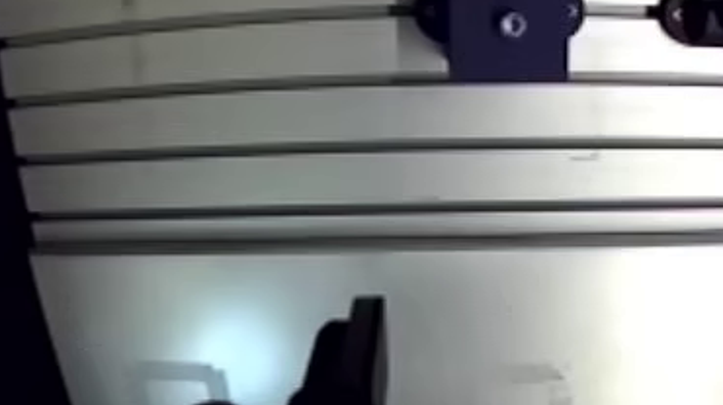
<question>Work out how far pixel (329, 51) is from the camera's viewpoint.</question>
<answer>The depth is 0.531 m.</answer>
<question>Is the worktop near (473, 173) less than 0.3 m away from where the picture was taken? (yes/no)</question>
<answer>No.</answer>
<question>How much distance separates the camera from pixel (372, 339)?</question>
<answer>Somewhere near 0.146 m.</answer>
<question>depth from camera for pixel (85, 32)</question>
<answer>Roughly 0.543 m.</answer>
<question>What's the distance from my viewpoint to pixel (698, 135)?</question>
<answer>I'd estimate 0.527 m.</answer>
<question>Please determine how far apart pixel (331, 96) and the worktop near (473, 173) are.</question>
<answer>Around 0.120 m.</answer>
<question>Depth to pixel (331, 96), please.</question>
<answer>Close to 0.544 m.</answer>
